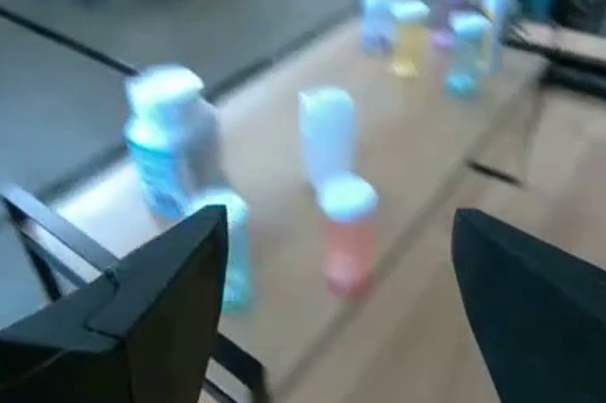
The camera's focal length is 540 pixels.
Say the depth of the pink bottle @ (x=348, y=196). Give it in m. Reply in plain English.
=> The depth of the pink bottle @ (x=348, y=196) is 0.252 m.
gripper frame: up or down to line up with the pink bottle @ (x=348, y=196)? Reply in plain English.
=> To aim directly at the pink bottle @ (x=348, y=196), the end effector must shift, in its own frame, down.
